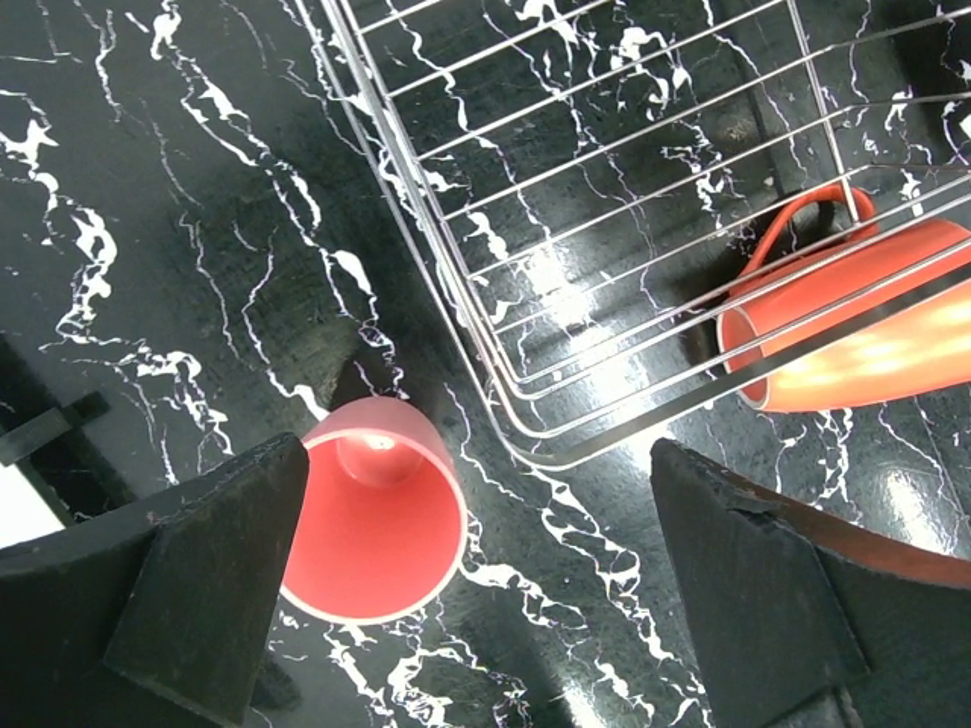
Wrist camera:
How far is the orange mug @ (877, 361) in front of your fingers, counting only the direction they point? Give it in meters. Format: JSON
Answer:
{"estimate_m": 0.093}
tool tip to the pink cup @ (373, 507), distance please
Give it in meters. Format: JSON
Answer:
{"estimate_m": 0.167}
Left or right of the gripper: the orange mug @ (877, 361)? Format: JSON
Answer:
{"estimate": "right"}
